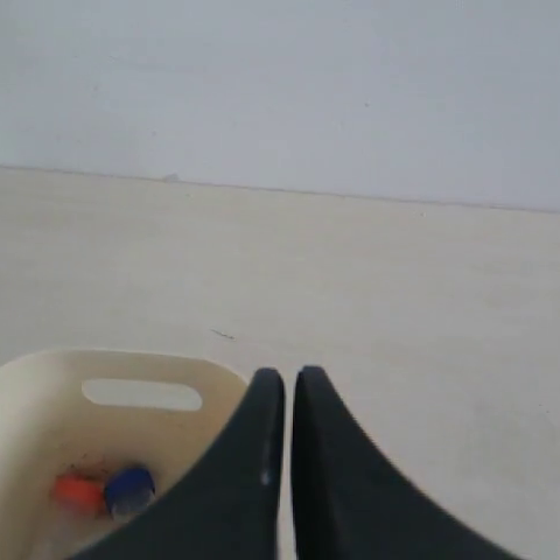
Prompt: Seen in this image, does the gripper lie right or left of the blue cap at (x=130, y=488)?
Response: Right.

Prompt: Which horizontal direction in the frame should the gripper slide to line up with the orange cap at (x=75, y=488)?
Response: Left.

